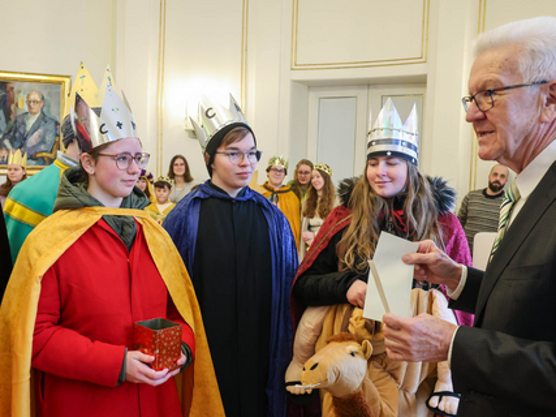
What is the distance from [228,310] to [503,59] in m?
1.47

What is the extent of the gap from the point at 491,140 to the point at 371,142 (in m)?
0.95

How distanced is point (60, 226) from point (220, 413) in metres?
0.93

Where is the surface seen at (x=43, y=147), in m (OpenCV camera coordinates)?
(-3.59, -0.93, 7.61)

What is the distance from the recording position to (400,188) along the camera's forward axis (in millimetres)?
2111

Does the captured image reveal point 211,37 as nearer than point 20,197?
No

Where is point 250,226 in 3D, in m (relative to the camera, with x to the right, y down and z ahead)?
(-0.13, 0.08, 2.32)

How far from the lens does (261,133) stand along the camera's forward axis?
7494 mm

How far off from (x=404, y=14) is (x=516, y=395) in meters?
6.68

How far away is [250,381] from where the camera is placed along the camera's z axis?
7.20 ft

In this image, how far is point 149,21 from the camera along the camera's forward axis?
7.54 meters

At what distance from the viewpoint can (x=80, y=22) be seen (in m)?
7.60

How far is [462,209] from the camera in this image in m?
5.78

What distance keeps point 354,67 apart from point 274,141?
60.4 inches

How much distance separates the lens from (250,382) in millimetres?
2196

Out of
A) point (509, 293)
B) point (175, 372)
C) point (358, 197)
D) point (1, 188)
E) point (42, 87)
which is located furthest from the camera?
point (42, 87)

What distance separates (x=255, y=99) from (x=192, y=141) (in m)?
1.18

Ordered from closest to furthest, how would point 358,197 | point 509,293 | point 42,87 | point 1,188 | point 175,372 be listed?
point 509,293 → point 175,372 → point 358,197 → point 1,188 → point 42,87

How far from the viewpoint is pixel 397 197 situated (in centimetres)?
214

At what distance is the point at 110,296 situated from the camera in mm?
1607

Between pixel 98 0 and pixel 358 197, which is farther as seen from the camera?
pixel 98 0

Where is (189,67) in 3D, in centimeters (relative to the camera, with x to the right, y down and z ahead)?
(-136, -216, 770)

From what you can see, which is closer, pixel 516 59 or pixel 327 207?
pixel 516 59
